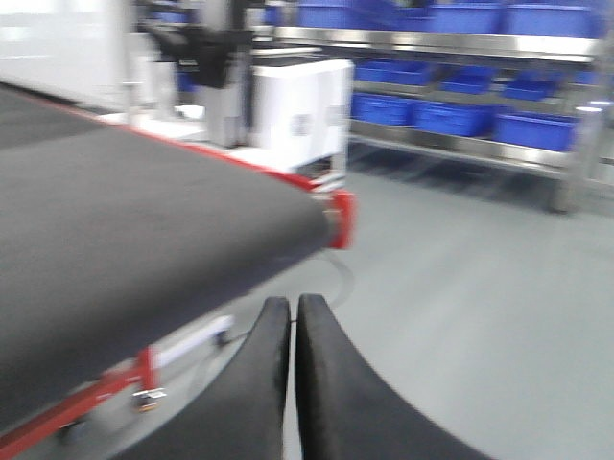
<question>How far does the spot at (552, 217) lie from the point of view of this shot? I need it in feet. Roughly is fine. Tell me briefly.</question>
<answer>It's 9 ft away.</answer>
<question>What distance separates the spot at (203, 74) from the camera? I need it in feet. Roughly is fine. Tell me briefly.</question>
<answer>About 6 ft from the camera.</answer>
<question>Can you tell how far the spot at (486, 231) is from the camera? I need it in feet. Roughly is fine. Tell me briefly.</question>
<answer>The depth is 8 ft.</answer>
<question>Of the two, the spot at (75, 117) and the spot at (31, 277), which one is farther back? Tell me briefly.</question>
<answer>Probably the spot at (75, 117).</answer>
